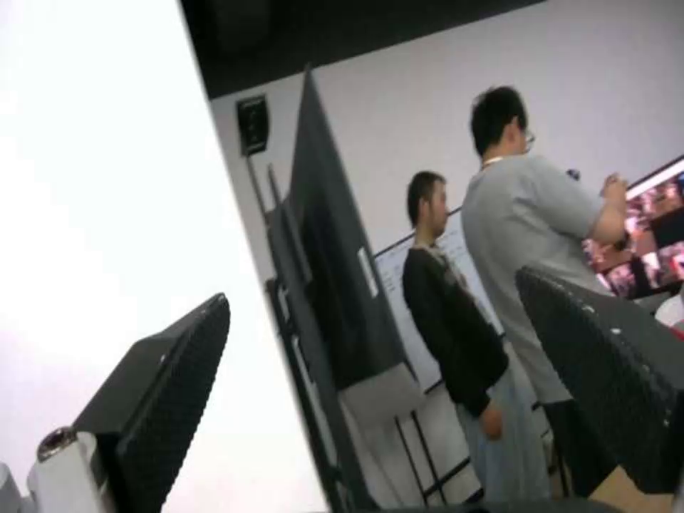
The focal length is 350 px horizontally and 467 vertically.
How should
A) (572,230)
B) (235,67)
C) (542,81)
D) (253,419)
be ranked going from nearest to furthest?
(253,419), (572,230), (235,67), (542,81)

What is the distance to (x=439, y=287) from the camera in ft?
5.470

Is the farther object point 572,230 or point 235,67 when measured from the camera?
point 235,67

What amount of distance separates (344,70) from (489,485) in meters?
2.782

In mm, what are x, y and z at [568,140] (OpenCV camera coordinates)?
(2305, -964, 3483)

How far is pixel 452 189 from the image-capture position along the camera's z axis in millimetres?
3124

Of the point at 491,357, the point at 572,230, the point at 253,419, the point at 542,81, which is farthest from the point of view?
the point at 542,81

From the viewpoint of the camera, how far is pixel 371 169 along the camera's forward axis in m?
3.062

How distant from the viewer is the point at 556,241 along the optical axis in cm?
110.8

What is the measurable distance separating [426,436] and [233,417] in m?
2.142

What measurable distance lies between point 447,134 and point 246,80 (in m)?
1.876

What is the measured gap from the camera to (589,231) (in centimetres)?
105.6

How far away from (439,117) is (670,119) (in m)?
2.632

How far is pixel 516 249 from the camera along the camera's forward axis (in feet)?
3.735

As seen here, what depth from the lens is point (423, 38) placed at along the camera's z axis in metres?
3.492

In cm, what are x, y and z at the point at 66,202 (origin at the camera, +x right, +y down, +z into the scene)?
(-56.4, -9.7, 69.0)

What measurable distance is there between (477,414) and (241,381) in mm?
1198

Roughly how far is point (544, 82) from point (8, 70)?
13.847 ft

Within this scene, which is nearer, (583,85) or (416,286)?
(416,286)

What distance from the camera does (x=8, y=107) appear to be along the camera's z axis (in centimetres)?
70.1

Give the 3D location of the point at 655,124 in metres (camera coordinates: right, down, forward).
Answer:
(3.366, -1.146, 3.658)

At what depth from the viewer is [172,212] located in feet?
2.414

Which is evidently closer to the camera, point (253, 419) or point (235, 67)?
point (253, 419)
